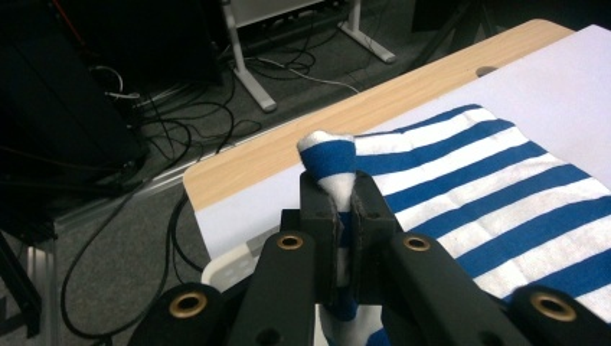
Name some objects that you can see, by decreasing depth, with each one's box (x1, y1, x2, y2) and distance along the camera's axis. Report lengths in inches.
1. black cable: [347, 0, 391, 84]; 74.9 in
2. white metal stand: [340, 0, 396, 63]; 71.1 in
3. white metal stand: [223, 1, 277, 112]; 63.7 in
4. white cable: [133, 84, 189, 108]; 63.6 in
5. black cable: [154, 84, 208, 112]; 63.5 in
6. black cable: [169, 190, 203, 272]; 47.6 in

